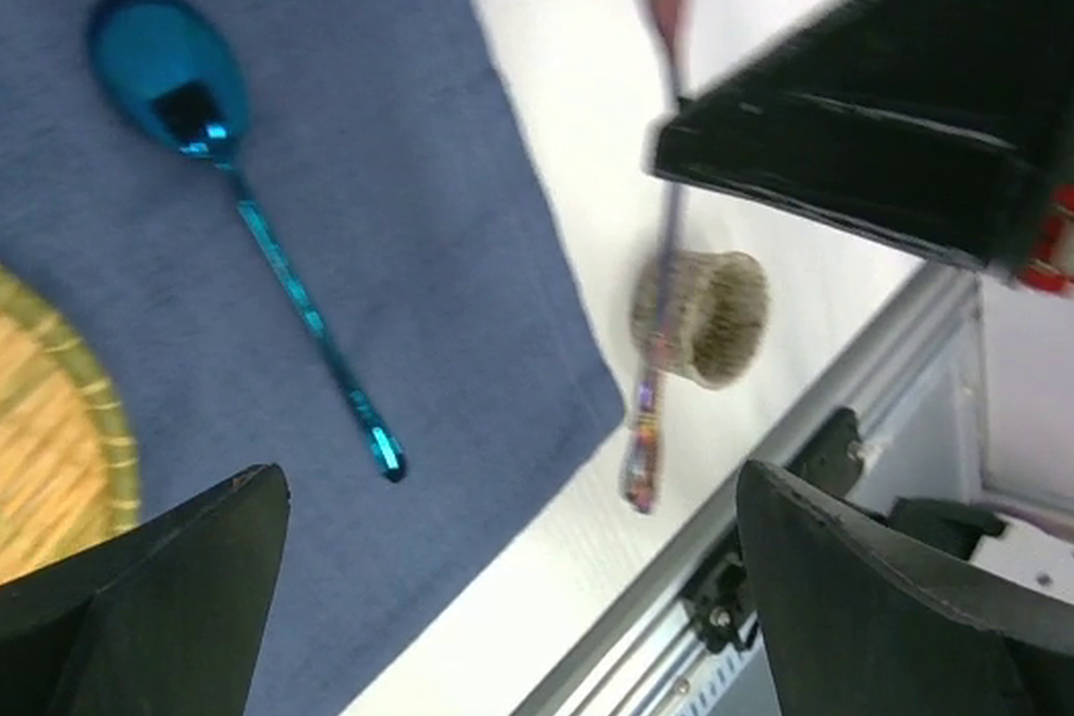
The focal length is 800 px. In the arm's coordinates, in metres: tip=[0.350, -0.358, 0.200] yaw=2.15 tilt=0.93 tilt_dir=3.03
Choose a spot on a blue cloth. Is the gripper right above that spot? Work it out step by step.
Blue cloth: at (391, 174)
Spot straight below the gripper: (197, 360)
Gap right in the picture ≈ 0.079 m
Gap up in the picture ≈ 0.064 m
Picture right, in the arm's axes = (cos(yaw), sin(yaw)) = (cos(2.15), sin(2.15)) = (-0.547, 0.837)
Picture up, in the arm's axes = (-sin(yaw), cos(yaw)) = (-0.837, -0.547)
Move = gap right × picture right + gap up × picture up = 0.079 × (-0.547, 0.837) + 0.064 × (-0.837, -0.547) = (-0.097, 0.031) m
New position = tip + move = (0.350, -0.358) + (-0.097, 0.031) = (0.253, -0.327) m
Length of the move = √((-0.097)² + 0.031²) = 0.102 m
Lined up (within 0.02 m)? 0.102 ≥ 0.02, so no
